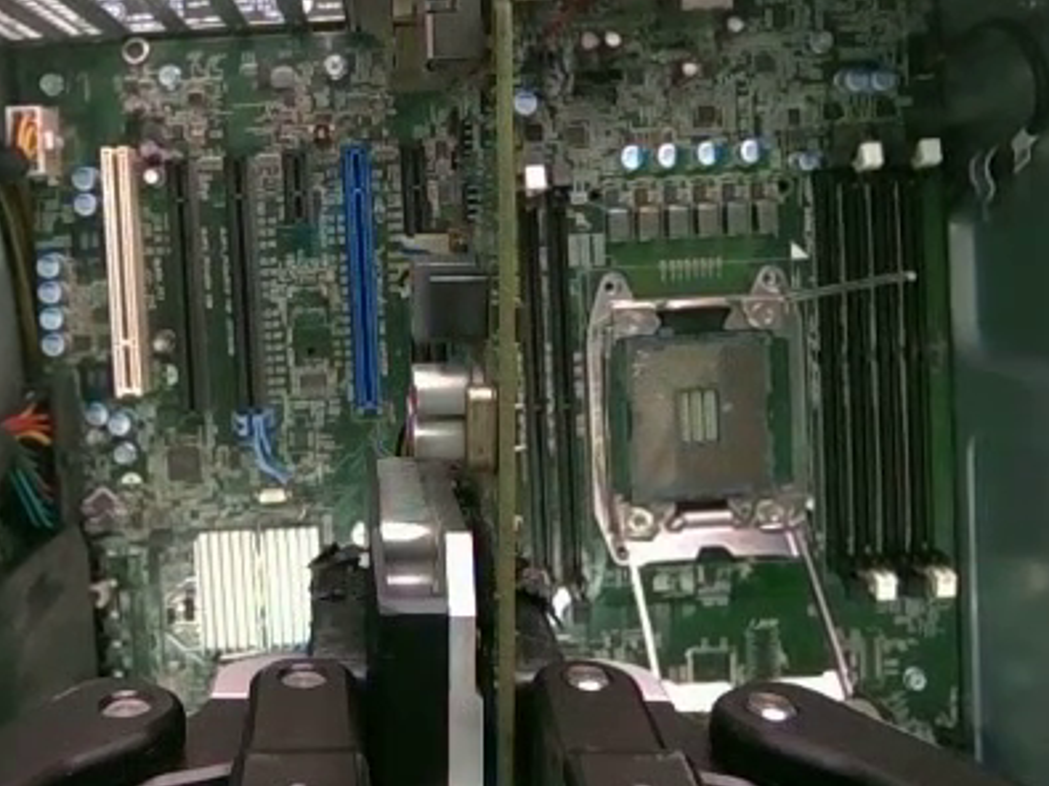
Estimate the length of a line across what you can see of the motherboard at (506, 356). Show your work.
Real size ~ 30.8 cm
Edge pixels: (75, 381), (948, 332)
Size in the image = sqrt((948 - 75)**2 + (381 - 332)**2) = 874 px
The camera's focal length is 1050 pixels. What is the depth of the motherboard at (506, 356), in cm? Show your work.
Depth = focal length * real size / size in the image = 1050 * 30.8 / 874 = 37.0 cm
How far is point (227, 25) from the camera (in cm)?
35.6
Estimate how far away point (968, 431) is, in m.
0.36
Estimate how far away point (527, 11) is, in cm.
36.0
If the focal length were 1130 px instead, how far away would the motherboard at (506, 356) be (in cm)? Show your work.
Depth = focal length * real size / size in the image = 1130 * 30.8 / 874 = 39.8 cm
